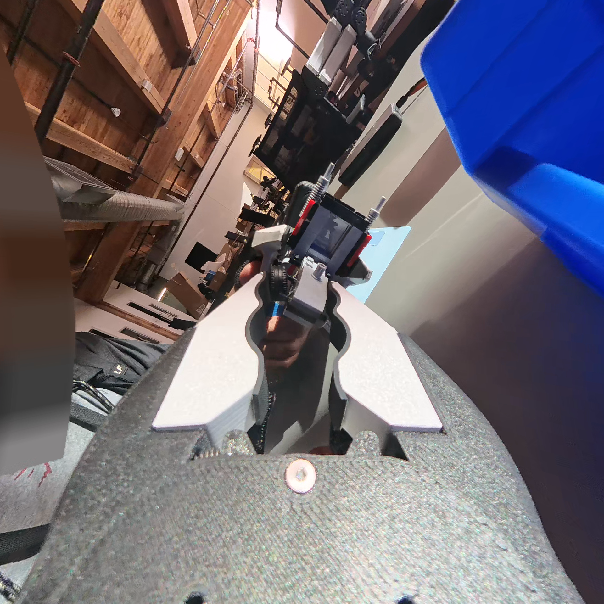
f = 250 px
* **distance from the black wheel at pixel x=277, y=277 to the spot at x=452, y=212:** 0.15 metres
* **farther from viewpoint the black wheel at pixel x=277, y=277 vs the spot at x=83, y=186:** The spot at x=83, y=186
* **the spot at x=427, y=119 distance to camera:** 0.32 metres
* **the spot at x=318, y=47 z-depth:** 0.98 metres
